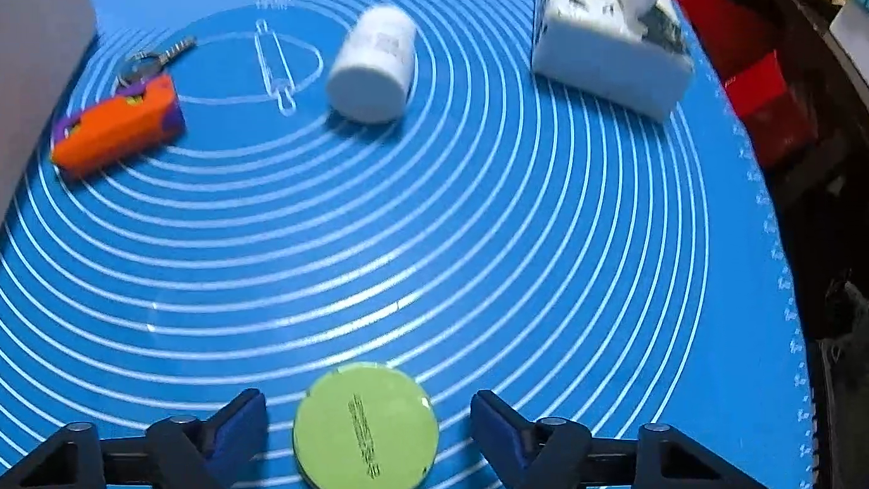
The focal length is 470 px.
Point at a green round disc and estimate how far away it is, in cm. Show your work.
Location: (366, 427)
Edges: (295, 415), (434, 455)
Apparent size = √((434 - 295)² + (455 - 415)²) = 145 px
Actual size ≈ 4.8 cm
Distance = focal length · actual size / apparent size = 470 · 4.8 / 145 = 15.6 cm
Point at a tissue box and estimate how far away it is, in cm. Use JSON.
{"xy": [605, 52], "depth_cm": 21.2}
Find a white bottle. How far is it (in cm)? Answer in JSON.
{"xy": [373, 69], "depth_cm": 19.3}
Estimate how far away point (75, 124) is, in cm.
19.7
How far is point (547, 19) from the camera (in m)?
0.210
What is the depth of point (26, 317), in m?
0.174
